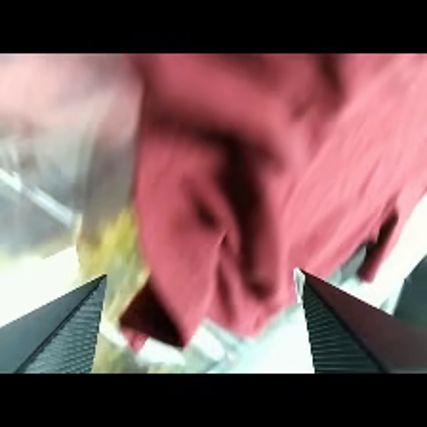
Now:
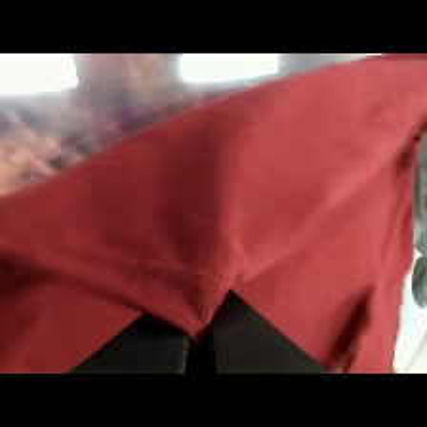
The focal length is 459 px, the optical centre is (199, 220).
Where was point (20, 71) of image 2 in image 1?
out of view
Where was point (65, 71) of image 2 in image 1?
out of view
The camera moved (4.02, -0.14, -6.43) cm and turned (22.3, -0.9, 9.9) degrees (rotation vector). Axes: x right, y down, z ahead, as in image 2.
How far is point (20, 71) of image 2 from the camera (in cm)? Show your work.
In image 1: out of view, so can't triangulate
Depth by eye ≈ 22.0 cm
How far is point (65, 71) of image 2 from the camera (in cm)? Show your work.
In image 1: out of view, so can't triangulate
Depth by eye ≈ 23.8 cm
